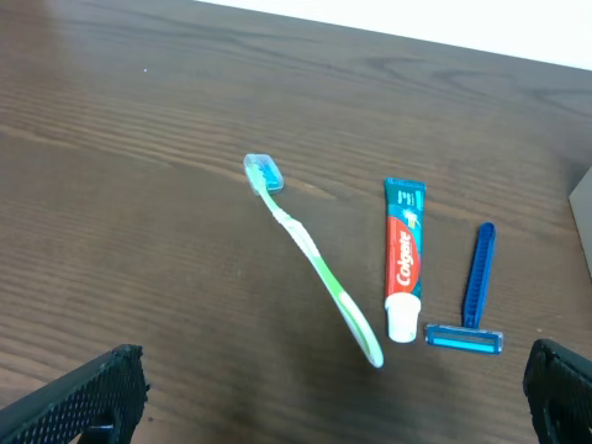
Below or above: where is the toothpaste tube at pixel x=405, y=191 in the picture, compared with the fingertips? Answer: above
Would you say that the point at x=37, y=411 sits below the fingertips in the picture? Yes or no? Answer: yes
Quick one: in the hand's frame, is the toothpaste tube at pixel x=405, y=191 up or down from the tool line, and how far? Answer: down 4.5 cm
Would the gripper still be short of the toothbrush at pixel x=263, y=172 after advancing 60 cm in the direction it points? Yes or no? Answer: no
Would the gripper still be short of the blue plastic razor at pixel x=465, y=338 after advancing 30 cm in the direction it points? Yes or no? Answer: no
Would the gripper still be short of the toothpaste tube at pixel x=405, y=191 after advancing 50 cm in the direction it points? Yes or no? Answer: no
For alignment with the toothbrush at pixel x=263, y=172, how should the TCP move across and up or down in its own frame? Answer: left 5.1 cm and down 3.2 cm
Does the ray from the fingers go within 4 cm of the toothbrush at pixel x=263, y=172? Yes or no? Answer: no
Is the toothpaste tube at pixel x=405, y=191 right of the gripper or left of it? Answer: right
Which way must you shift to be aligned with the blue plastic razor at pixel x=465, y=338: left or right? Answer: right
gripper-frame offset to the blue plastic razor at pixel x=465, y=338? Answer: right 8.4 cm, down 9.7 cm and forward 11.6 cm
